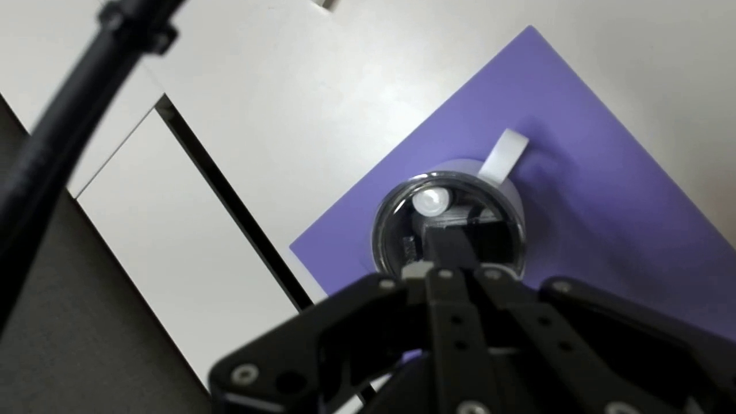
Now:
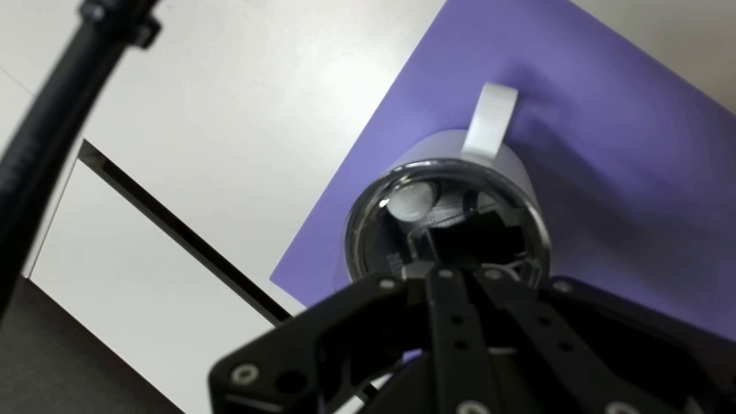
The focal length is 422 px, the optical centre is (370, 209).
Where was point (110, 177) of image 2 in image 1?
[176, 130]
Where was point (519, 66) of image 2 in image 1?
[534, 123]
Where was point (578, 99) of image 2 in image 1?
[574, 159]
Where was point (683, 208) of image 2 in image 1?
[636, 262]
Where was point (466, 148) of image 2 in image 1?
[481, 171]
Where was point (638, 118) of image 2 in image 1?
[616, 184]
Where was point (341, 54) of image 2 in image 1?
[398, 79]
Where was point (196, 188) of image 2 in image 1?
[248, 156]
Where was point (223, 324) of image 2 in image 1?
[237, 276]
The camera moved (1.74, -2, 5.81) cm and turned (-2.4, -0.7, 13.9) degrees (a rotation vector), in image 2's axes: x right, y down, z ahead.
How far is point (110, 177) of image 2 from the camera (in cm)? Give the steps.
Match in image 1: (176, 130)
Lens distortion: small
Without the rotation = (176, 130) rotated by (2.4, 0.7, -13.9) degrees = (166, 161)
Parallax in x = 166 - 110 = 56 px
Pixels from centre = 166 - 370 = -204 px
Depth = (focal length * move right - pixels from centre * move ahead) / parallax = (422 * 1.74 - (-204) * 5.81) / 56 = (734.28 - (-1185.24)) / 56 = 1919.52 / 56 = 34.3 cm
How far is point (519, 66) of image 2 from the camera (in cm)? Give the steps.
Match in image 1: (534, 123)
Lens distortion: small
Without the rotation = (534, 123) rotated by (2.4, 0.7, -13.9) degrees = (514, 66)
Parallax in x = 514 - 519 = -5 px, too small to triangulate
Depth by eye ≈ 23.4 cm
